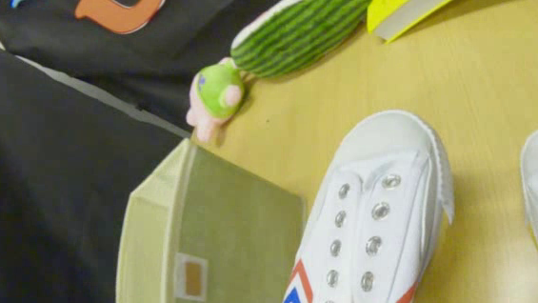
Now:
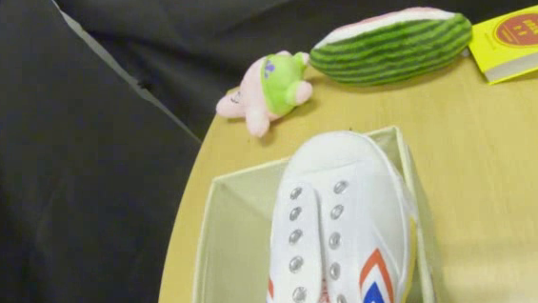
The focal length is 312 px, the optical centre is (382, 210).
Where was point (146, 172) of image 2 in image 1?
hidden
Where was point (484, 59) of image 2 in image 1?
[373, 18]
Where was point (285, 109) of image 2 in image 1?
[226, 112]
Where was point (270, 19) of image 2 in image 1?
[216, 30]
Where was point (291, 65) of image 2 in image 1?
[221, 72]
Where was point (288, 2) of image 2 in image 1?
[220, 12]
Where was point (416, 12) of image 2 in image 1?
out of view
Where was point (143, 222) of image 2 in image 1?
hidden
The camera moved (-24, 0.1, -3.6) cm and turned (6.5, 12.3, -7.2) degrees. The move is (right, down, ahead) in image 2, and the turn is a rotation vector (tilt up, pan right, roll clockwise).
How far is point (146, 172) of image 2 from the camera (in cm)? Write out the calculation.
Match in image 1: hidden, so can't triangulate
Depth by eye ≈ 79.6 cm
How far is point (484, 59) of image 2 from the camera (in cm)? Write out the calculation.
Match in image 1: (373, 18)
Lens distortion: too large to triangulate
Depth by eye ≈ 47.2 cm
